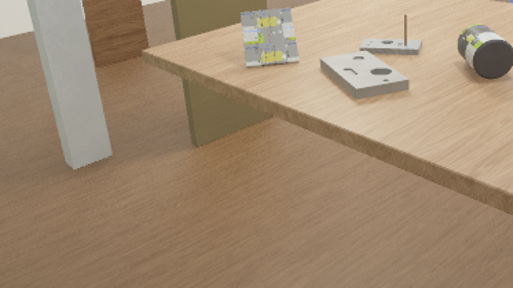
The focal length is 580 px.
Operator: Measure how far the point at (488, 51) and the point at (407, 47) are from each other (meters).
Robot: roughly 0.213 metres
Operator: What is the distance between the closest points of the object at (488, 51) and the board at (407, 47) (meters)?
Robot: roughly 0.087 metres
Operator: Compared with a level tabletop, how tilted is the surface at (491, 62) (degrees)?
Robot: roughly 90°
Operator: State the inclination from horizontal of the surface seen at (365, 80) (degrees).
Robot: roughly 3°
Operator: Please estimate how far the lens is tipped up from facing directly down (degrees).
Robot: roughly 64°
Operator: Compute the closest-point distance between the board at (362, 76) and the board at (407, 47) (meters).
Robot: roughly 0.038 metres
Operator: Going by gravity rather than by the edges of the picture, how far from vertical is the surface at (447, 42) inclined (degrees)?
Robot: roughly 90°
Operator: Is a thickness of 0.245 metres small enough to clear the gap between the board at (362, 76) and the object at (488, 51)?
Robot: no
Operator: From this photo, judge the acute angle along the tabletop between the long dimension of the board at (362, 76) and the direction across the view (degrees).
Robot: roughly 76°
